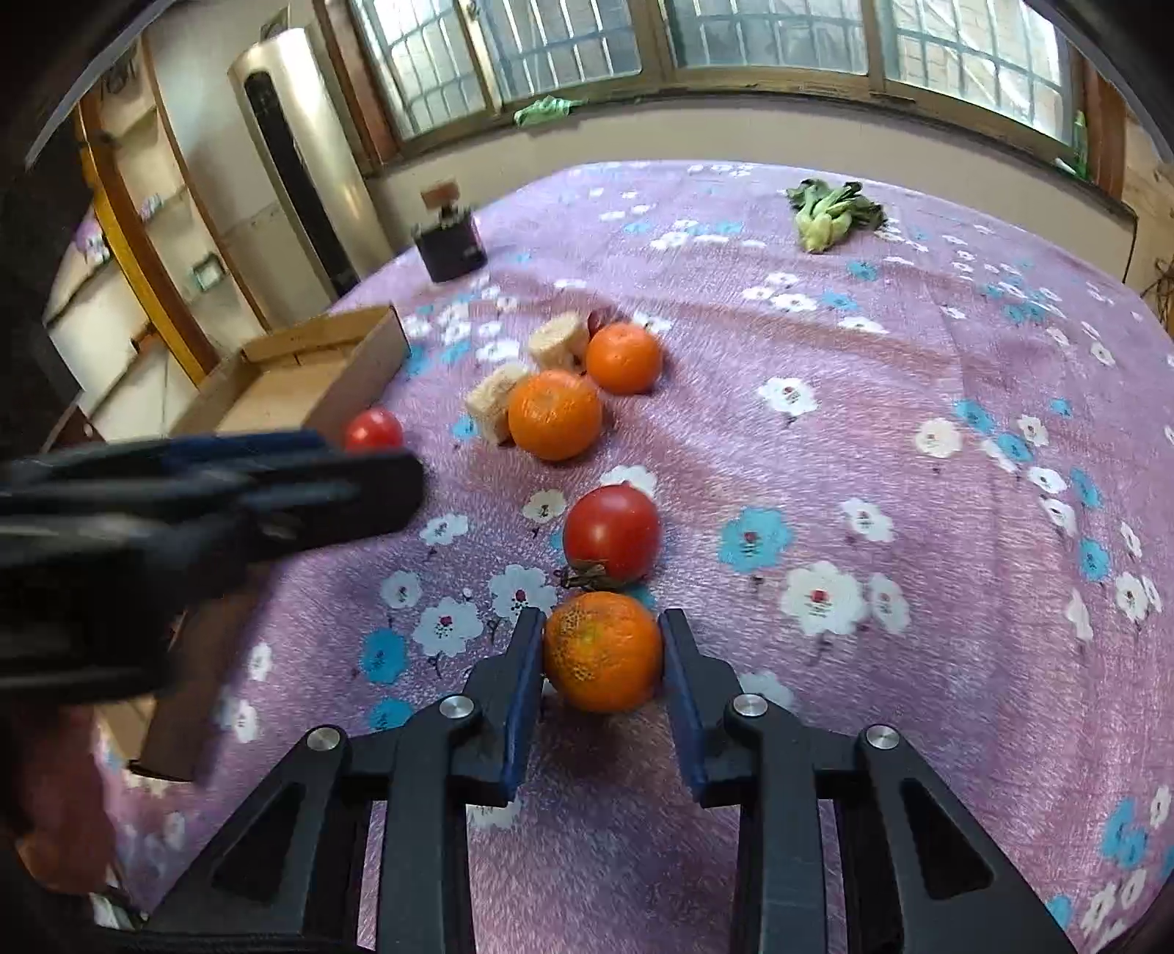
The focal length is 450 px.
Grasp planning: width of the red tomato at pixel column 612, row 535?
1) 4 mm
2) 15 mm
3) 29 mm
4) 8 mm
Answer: 3
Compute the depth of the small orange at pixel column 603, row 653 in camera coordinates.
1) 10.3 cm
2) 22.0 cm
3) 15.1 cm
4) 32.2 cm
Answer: 1
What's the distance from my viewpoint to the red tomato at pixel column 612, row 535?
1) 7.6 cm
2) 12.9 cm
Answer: 2
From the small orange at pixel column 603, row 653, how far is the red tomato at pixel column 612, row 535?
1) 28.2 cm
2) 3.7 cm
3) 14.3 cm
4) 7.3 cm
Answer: 2
